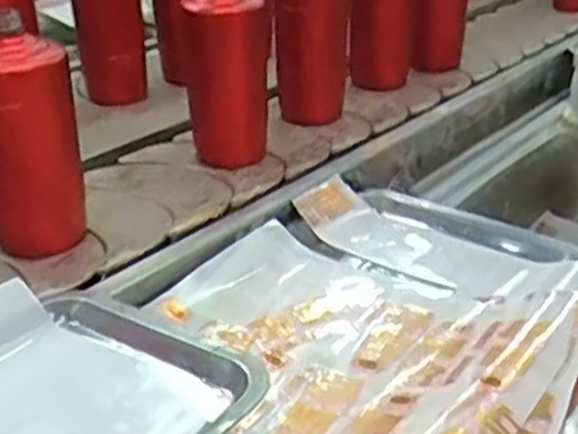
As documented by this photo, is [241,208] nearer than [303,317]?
No

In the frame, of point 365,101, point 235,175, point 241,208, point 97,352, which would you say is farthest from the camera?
point 365,101

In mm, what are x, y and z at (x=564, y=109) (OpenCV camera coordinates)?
(340, -133, 971)

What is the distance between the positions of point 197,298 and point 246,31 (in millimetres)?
275

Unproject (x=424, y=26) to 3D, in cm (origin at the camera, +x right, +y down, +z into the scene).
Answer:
(18.2, -25.6, 106.7)

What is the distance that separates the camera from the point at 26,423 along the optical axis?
1.516 feet

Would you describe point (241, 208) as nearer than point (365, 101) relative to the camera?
Yes

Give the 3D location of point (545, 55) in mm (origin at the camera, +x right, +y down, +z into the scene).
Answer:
(353, -222, 1086)

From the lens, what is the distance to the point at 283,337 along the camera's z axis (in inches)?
23.13

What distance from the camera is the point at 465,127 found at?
0.944 meters

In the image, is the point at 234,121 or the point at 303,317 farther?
the point at 234,121

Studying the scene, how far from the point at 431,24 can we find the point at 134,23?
38.6cm

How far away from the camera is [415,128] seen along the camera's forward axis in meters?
0.873

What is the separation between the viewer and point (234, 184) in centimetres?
78.4

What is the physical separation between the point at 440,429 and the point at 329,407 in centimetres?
8.3

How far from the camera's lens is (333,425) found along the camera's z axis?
0.501m

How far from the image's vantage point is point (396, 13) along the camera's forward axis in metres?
0.963

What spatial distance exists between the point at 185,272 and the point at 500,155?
402mm

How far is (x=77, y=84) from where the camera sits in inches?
41.67

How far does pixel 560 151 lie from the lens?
0.942 meters

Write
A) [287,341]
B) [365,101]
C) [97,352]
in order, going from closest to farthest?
[97,352] → [287,341] → [365,101]

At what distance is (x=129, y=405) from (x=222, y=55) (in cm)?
40.8

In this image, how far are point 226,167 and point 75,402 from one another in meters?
0.401
